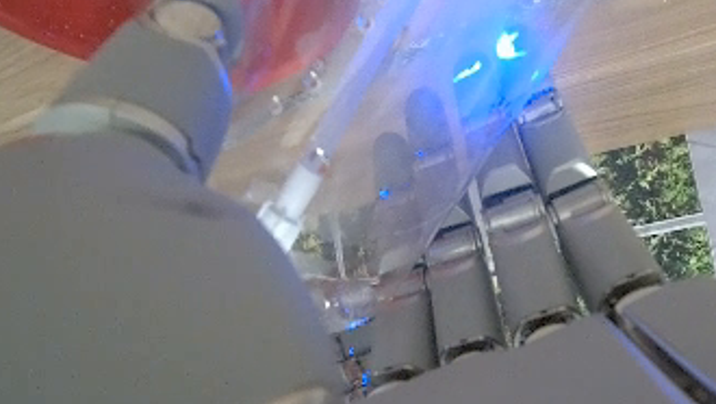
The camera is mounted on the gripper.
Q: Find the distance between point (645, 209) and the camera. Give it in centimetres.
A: 46.8 cm, roughly.
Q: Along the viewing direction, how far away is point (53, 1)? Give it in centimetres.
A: I'd estimate 25.1 cm.
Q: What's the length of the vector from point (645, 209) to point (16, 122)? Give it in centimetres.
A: I get 58.0 cm.
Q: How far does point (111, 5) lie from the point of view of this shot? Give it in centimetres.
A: The camera is 26.4 cm from point (111, 5).
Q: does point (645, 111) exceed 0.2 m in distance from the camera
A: yes
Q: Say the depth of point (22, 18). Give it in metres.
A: I'd say 0.243 m.
